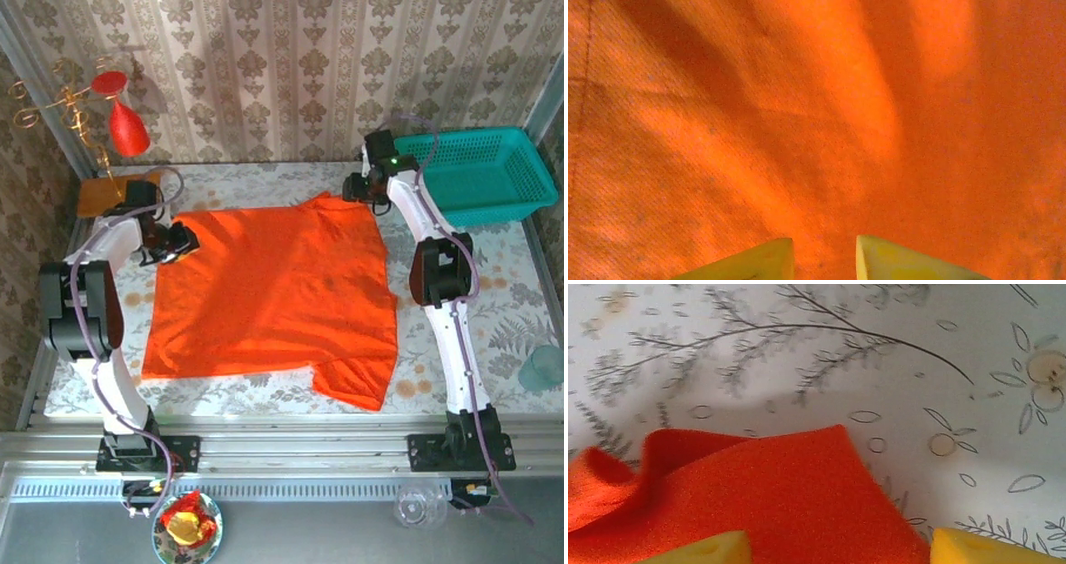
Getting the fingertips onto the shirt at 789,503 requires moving 1.5 cm left, 0.3 cm up and 1.4 cm forward.
